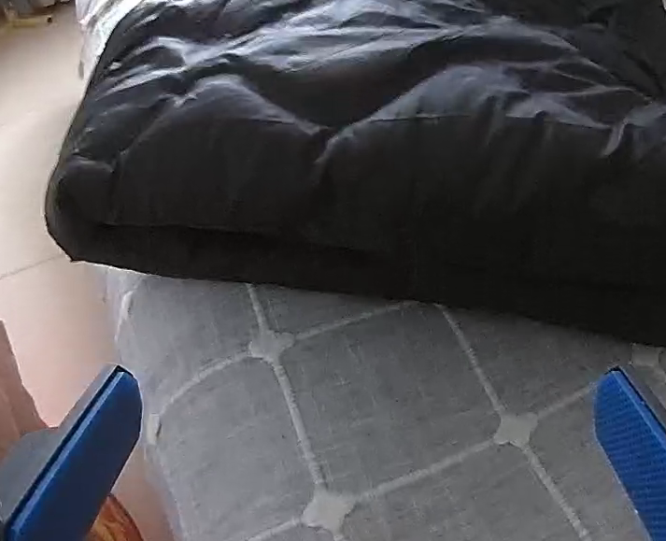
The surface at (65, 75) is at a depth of 1.346 m.
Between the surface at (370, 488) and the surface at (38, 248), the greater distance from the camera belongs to the surface at (38, 248).
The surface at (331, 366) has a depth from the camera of 0.213 m.
